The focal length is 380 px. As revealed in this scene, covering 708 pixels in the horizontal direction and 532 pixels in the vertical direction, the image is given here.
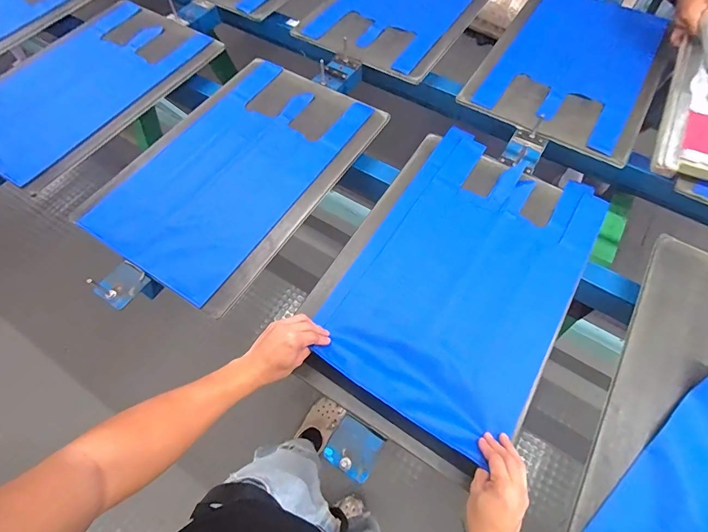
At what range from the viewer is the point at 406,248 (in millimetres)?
732

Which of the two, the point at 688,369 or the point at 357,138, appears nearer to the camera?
the point at 688,369

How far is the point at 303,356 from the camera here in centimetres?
59.6

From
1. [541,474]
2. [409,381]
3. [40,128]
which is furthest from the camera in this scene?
[541,474]

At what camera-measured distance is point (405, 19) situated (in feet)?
3.59

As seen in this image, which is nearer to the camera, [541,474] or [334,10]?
[334,10]

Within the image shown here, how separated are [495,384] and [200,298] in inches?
20.64

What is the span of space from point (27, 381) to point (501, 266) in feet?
6.72

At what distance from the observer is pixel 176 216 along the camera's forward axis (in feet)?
2.49

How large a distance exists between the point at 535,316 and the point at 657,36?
99.8 centimetres

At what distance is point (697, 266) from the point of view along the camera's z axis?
2.325 ft

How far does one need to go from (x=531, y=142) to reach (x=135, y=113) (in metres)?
0.94

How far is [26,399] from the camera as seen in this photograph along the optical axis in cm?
168.6

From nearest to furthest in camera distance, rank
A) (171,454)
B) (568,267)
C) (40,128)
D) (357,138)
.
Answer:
(171,454)
(568,267)
(357,138)
(40,128)

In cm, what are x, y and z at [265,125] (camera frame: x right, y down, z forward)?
(-20.4, -32.3, 87.3)

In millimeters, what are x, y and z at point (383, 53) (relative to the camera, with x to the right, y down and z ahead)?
(79, -567, 1012)

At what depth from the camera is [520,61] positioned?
99.9cm

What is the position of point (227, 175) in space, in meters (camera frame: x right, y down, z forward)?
(-0.271, -0.194, 0.812)

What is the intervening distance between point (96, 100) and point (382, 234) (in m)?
0.89

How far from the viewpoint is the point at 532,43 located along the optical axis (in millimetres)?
1032

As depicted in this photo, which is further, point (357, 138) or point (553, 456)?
point (553, 456)

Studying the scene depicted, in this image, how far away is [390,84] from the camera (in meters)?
1.02

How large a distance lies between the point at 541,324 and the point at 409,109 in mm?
692
